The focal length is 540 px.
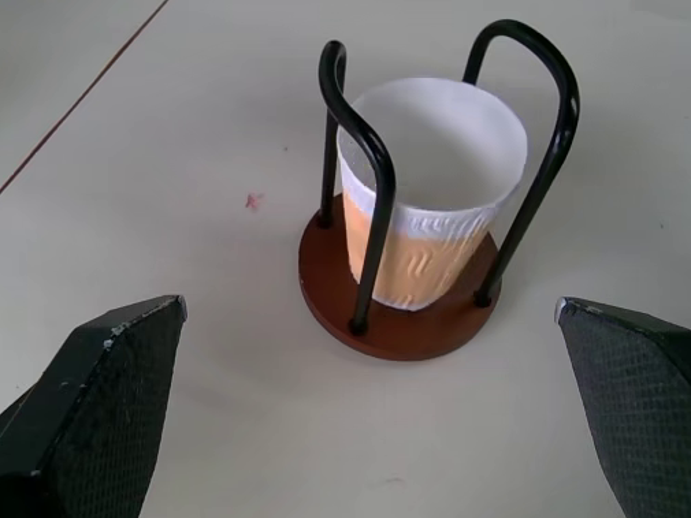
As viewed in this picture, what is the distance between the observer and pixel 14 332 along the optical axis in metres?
0.247

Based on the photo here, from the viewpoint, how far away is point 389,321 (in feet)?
0.829

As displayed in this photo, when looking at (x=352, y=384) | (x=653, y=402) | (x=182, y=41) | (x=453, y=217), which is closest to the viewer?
(x=653, y=402)

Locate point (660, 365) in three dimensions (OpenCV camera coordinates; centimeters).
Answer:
(4.3, 1.5, 7.5)

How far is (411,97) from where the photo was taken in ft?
0.715

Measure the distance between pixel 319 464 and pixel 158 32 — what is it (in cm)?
31.2

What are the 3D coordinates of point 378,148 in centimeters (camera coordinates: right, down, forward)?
(1.0, -3.5, 17.0)

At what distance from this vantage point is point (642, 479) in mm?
79

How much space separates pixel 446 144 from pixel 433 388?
110 millimetres

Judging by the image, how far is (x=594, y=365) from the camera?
0.092 meters

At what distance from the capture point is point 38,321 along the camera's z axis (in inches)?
9.87

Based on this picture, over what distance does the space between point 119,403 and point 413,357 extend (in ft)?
0.626

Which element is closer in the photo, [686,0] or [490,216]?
[490,216]

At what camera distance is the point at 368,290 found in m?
0.221

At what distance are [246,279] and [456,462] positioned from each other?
13.0 centimetres

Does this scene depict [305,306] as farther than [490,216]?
Yes

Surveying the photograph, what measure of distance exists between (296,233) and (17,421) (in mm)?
230

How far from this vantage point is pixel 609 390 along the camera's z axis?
8.7 centimetres

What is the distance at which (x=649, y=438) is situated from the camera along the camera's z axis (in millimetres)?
77

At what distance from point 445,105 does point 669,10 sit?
0.322 m

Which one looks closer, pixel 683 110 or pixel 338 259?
pixel 338 259

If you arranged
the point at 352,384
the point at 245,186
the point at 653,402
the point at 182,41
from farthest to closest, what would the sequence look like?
the point at 182,41, the point at 245,186, the point at 352,384, the point at 653,402

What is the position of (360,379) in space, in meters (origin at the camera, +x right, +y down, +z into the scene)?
(0.007, 0.056, 0.248)
